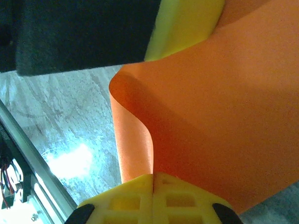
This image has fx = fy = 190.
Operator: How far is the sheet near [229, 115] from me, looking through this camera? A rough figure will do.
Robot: 0.08 m
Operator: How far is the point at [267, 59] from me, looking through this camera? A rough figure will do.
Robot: 0.07 m
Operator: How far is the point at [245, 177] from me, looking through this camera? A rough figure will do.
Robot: 0.08 m
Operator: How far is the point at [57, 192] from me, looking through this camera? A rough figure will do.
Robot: 0.23 m
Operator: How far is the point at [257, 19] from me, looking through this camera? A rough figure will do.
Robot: 0.07 m
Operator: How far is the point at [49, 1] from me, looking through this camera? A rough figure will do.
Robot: 0.04 m
